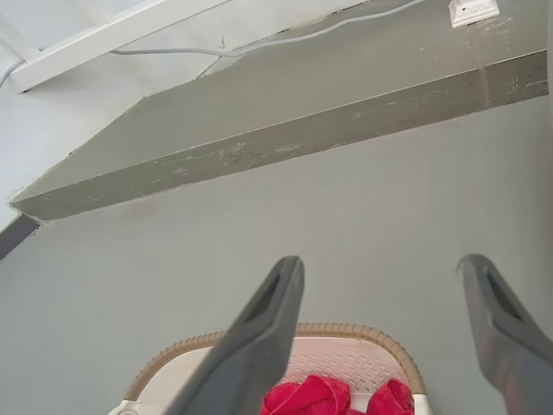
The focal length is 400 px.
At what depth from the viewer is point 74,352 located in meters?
0.696

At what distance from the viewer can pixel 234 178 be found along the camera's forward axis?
76.5cm

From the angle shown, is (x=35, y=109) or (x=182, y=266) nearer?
(x=182, y=266)

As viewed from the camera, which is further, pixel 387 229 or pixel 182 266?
pixel 182 266

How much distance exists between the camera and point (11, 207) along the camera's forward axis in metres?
1.002

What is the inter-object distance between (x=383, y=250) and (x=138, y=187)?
546 millimetres

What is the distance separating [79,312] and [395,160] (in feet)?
1.926

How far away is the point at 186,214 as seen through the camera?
77.2cm

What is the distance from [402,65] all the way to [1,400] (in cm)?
83.0

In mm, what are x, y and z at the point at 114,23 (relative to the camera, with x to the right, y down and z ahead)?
(-260, -304, 756)

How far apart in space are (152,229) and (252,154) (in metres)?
0.235

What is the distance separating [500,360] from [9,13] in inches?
38.86

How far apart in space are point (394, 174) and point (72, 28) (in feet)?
2.309

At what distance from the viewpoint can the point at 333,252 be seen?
0.541 m

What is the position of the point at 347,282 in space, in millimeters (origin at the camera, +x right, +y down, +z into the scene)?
(89, 96, 499)

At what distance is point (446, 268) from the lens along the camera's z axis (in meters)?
0.436

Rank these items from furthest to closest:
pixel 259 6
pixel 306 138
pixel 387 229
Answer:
1. pixel 259 6
2. pixel 306 138
3. pixel 387 229

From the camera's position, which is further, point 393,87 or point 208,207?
point 208,207

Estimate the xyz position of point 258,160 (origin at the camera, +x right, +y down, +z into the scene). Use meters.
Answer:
(-0.028, -0.080, 0.734)

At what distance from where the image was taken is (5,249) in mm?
1031

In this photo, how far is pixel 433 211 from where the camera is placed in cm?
49.3

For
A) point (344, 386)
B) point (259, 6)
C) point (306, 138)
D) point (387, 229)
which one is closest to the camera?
point (344, 386)

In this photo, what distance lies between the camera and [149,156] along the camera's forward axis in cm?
81.4
